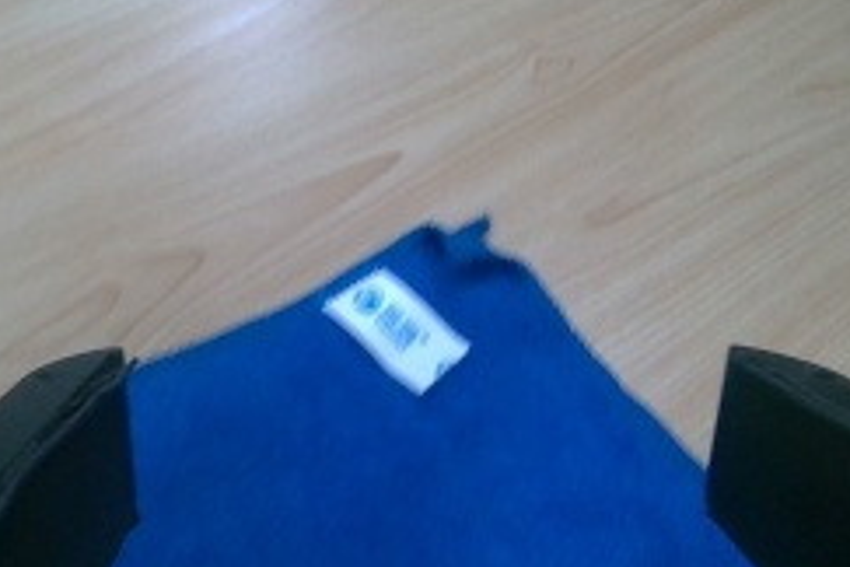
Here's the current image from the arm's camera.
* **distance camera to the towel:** 18 centimetres
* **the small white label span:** 3 centimetres
